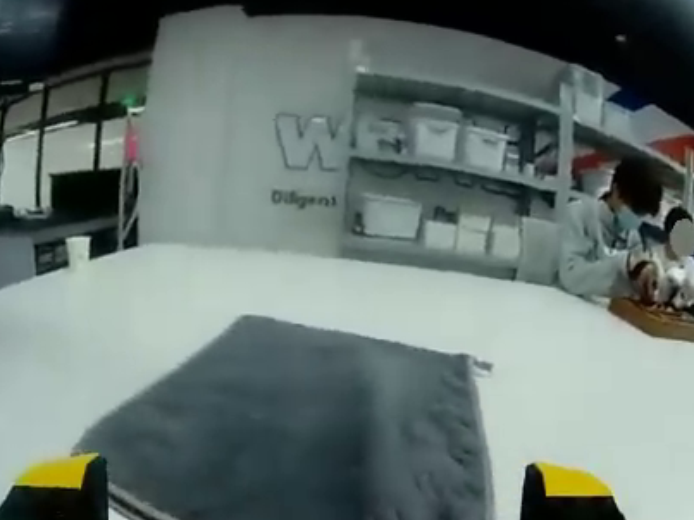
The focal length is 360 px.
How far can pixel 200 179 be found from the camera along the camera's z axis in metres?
2.67

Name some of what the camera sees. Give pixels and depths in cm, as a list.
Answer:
- towel [312,450]: 25.9 cm
- table [43,353]: 34.1 cm

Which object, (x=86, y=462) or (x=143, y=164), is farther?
(x=143, y=164)

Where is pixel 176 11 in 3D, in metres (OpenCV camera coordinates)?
(-1.364, -2.223, 2.354)

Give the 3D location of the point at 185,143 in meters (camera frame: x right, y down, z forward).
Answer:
(-1.246, -0.954, 2.581)

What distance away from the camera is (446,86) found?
215.0 cm

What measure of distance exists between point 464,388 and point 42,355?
0.53 m

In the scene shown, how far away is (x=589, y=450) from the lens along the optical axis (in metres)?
0.29

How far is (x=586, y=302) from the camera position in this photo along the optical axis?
3.427 ft

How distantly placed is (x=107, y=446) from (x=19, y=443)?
9.5 cm

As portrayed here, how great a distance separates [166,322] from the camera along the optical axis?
51.6 cm

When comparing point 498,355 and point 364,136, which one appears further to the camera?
point 364,136

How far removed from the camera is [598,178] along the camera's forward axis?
2.34m

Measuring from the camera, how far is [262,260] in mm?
1072

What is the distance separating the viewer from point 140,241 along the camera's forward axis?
265.8 centimetres

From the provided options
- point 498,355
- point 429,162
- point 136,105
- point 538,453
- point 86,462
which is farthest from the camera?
point 136,105

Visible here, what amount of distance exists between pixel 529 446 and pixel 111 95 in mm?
4272

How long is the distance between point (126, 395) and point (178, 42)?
3.10m
